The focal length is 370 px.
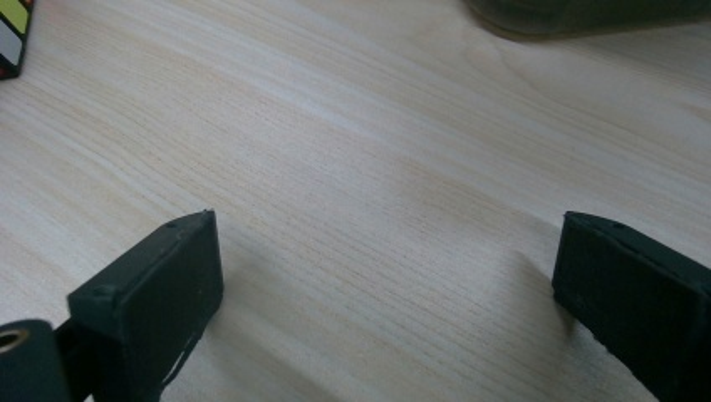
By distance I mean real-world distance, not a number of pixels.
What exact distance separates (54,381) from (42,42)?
0.514ft

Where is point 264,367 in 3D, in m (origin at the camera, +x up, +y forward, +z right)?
(-0.041, 0.089, -0.022)

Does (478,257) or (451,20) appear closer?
(478,257)

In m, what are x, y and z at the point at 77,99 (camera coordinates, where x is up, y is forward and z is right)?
(0.036, 0.130, -0.099)

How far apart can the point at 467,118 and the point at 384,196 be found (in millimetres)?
43

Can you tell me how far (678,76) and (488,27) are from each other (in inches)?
2.81

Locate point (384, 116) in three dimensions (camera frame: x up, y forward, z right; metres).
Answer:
(0.029, 0.126, 0.010)

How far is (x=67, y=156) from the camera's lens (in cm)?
11.8

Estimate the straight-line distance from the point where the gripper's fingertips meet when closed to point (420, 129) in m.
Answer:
0.035

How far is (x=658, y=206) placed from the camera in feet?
0.360

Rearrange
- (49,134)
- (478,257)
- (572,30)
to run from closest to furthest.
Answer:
1. (478,257)
2. (49,134)
3. (572,30)

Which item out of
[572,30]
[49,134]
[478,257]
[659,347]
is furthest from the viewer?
[572,30]

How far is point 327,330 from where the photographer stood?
0.093 meters

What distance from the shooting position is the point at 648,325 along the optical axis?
0.064 metres

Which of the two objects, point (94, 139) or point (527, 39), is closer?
point (94, 139)

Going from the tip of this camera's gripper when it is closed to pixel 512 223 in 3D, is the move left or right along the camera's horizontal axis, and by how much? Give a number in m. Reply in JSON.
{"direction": "right", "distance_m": 0.038}

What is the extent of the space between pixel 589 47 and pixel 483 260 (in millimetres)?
103

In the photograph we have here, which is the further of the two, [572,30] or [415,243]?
[572,30]

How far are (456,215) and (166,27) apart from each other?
13.7 cm

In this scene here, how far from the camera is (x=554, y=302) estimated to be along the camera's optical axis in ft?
0.318

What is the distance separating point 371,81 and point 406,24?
0.035m

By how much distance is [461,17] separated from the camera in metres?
0.151

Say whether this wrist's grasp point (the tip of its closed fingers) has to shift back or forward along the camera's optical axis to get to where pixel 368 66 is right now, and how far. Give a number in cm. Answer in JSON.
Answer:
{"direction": "forward", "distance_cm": 2.5}

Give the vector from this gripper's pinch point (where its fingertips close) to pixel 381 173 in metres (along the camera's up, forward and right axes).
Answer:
(0.015, 0.003, 0.000)

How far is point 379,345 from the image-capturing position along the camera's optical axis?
0.301 ft

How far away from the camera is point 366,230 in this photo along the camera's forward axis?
10.6cm

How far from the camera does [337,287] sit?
0.324 feet
